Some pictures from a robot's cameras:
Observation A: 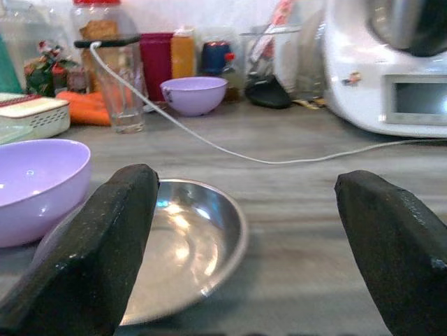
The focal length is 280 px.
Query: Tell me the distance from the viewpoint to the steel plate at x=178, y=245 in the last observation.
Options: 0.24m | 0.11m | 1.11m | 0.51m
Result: 0.24m
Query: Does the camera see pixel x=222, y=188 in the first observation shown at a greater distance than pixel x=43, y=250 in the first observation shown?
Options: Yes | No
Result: Yes
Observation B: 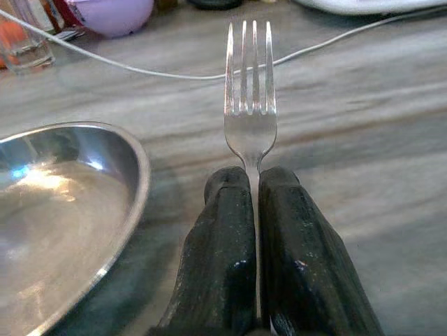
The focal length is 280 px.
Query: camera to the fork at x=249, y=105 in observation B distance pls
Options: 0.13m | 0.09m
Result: 0.13m
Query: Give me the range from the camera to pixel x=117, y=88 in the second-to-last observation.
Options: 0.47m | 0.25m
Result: 0.47m
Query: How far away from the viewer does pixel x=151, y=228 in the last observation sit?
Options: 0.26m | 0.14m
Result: 0.14m
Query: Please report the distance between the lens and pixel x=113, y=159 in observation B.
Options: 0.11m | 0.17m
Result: 0.17m
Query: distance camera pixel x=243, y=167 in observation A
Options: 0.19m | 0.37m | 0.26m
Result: 0.37m
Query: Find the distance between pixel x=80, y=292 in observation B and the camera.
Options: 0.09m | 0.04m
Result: 0.09m
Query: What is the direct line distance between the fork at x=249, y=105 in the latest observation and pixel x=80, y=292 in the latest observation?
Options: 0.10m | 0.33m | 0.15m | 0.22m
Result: 0.10m
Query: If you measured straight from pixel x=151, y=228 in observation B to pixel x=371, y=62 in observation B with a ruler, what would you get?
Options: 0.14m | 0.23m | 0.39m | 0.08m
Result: 0.23m
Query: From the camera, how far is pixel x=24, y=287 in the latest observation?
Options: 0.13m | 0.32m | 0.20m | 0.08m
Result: 0.13m
